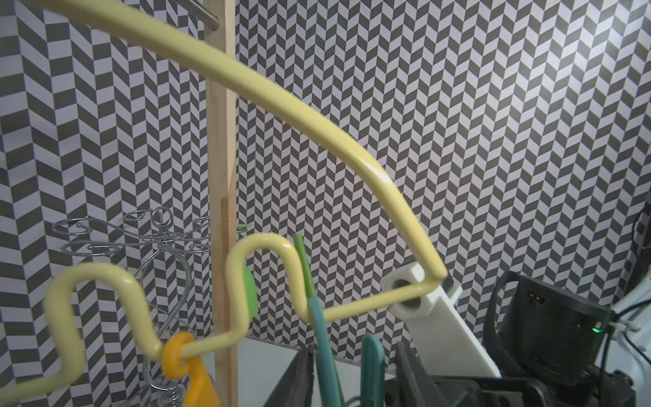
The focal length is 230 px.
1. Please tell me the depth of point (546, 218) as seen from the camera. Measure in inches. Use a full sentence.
The camera sees point (546, 218) at a depth of 19.0 in.
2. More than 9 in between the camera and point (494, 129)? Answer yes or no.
yes
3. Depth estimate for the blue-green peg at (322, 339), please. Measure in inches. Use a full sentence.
Seen from the camera, the blue-green peg at (322, 339) lies at a depth of 3.3 in.
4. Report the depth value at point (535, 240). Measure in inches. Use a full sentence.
From where the picture was taken, point (535, 240) is about 19.5 in away.
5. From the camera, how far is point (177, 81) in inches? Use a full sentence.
The estimated depth of point (177, 81) from the camera is 19.8 in.
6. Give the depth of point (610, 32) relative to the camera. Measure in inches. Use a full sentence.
The range from the camera to point (610, 32) is 16.6 in.
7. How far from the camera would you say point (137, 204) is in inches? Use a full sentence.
Seen from the camera, point (137, 204) lies at a depth of 17.9 in.
